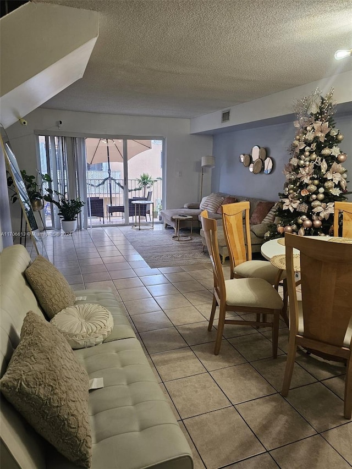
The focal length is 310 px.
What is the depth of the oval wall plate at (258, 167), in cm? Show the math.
Opposite edges: (257, 158), (257, 174)
Actual span ≈ 28.9 cm
Apparent span = 174 − 158 = 16 px
Distance = focal length × actual span ÷ apparent span = 310 × 28.9 ÷ 16 = 559.9 cm
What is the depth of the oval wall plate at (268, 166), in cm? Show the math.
Opposite edges: (269, 157), (267, 174)
Actual span ≈ 32.1 cm
Apparent span = √((269 − 267)² + (174 − 157)²) = 17 px
Distance = focal length × actual span ÷ apparent span = 310 × 32.1 ÷ 17 = 585.4 cm
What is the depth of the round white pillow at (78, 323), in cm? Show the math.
Opposite edges: (51, 323), (114, 323)
Actual span ≈ 37.9 cm
Apparent span = 114 − 51 = 63 px
Distance = focal length × actual span ÷ apparent span = 310 × 37.9 ÷ 63 = 186.5 cm
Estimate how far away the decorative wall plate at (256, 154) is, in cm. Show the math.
Opposite edges: (255, 145), (255, 161)
Actual span ≈ 30.6 cm
Apparent span = 161 − 145 = 16 px
Distance = focal length × actual span ÷ apparent span = 310 × 30.6 ÷ 16 = 592.9 cm
